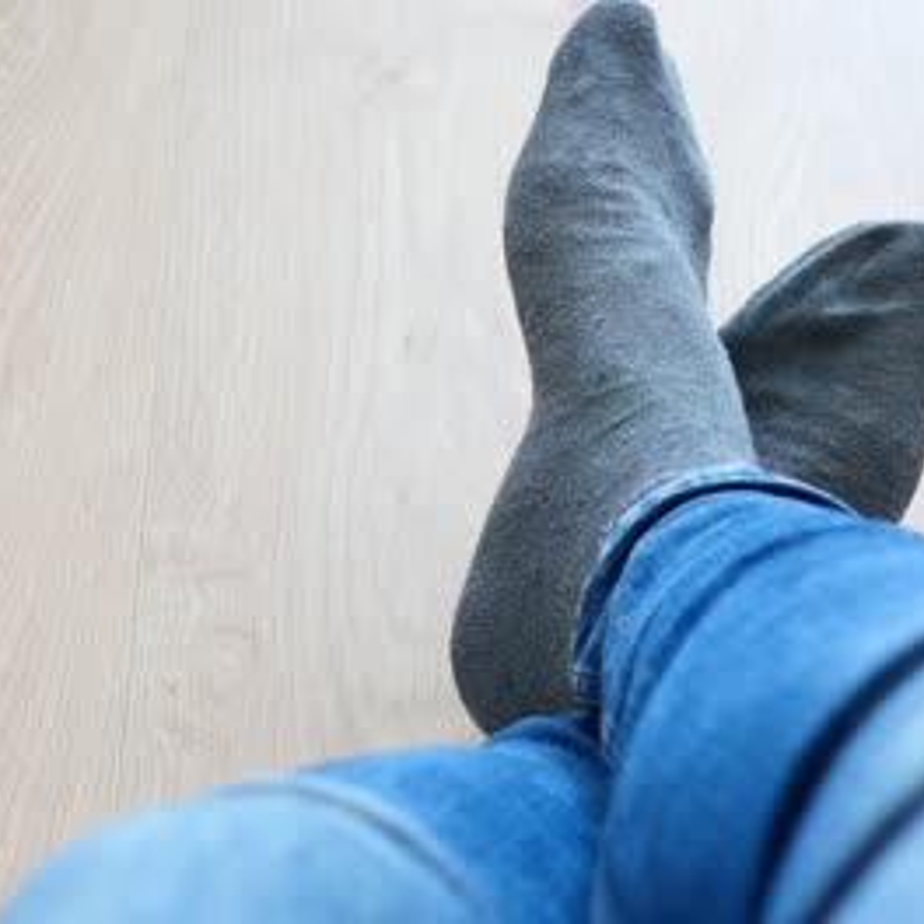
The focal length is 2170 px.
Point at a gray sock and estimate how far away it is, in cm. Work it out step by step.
Position in the image: (852, 362)
Opposite edges: (817, 484), (890, 225)
Apparent size = sqrt((890 - 817)^2 + (484 - 225)^2) = 269 px
Actual size ≈ 11.5 cm
Depth = focal length * actual size / apparent size = 2170 * 11.5 / 269 = 92.8 cm
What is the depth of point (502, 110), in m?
1.000
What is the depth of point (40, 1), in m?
1.032
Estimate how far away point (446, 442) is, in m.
0.947
